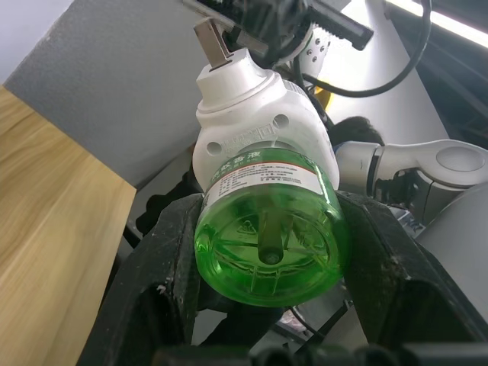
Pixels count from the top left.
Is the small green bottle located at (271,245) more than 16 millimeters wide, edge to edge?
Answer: yes
